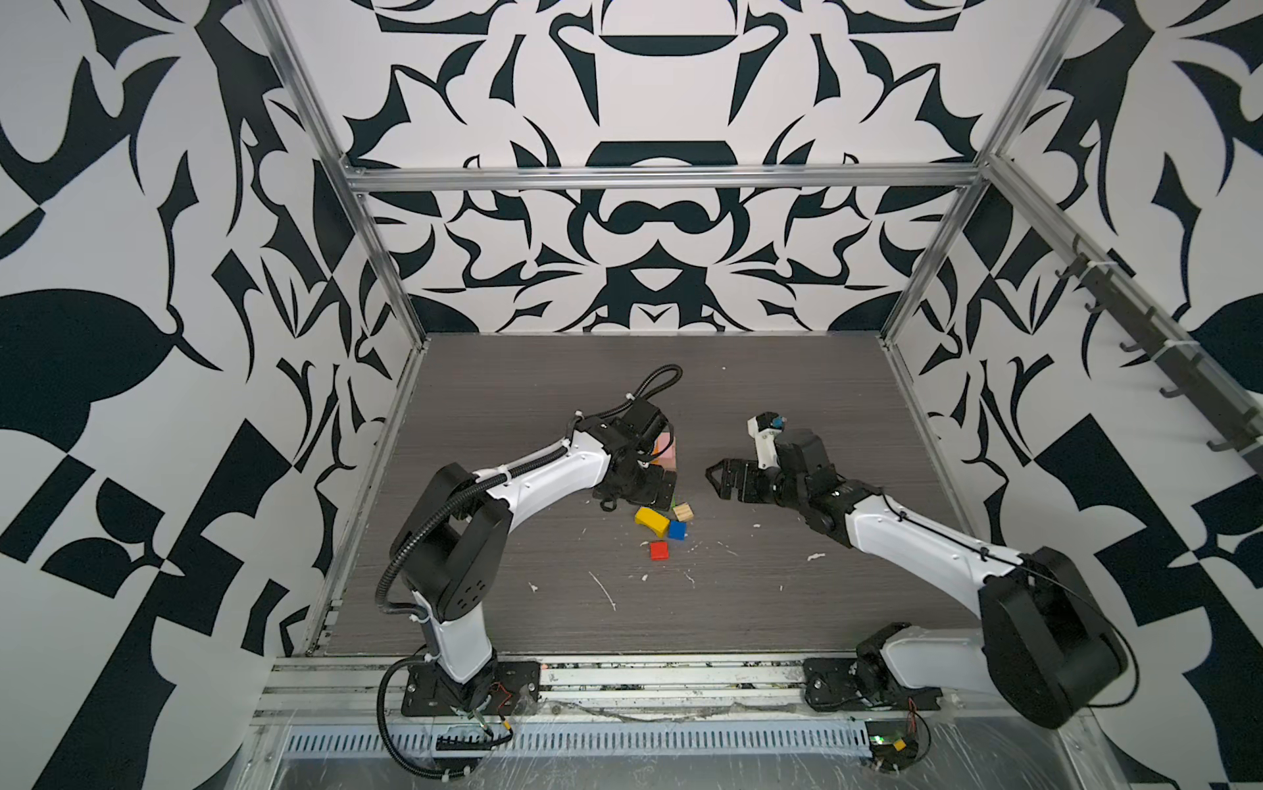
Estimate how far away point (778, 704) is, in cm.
74.0
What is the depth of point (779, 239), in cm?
108.8
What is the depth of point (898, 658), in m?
0.63
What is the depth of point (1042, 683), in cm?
41.6
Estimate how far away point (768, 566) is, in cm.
87.5
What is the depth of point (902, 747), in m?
0.71
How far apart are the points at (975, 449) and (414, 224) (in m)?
1.21
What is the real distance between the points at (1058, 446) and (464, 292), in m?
1.19
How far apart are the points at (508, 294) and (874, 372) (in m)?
0.90
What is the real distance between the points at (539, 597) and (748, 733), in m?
0.38
